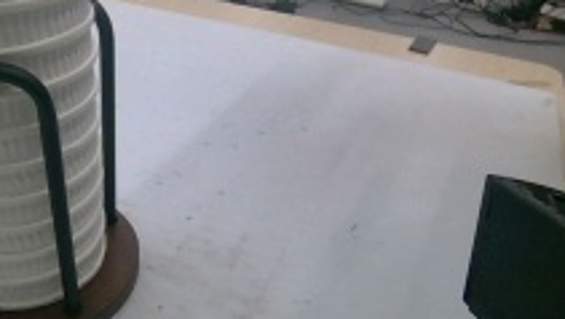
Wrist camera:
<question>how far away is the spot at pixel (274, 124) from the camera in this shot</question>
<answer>43.0cm.</answer>
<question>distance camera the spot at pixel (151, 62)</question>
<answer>50.1cm.</answer>
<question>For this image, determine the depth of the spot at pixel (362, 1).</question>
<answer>278.2cm.</answer>
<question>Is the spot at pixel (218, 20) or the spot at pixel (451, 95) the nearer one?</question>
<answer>The spot at pixel (451, 95).</answer>
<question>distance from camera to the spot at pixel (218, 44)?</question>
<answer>55.3cm.</answer>
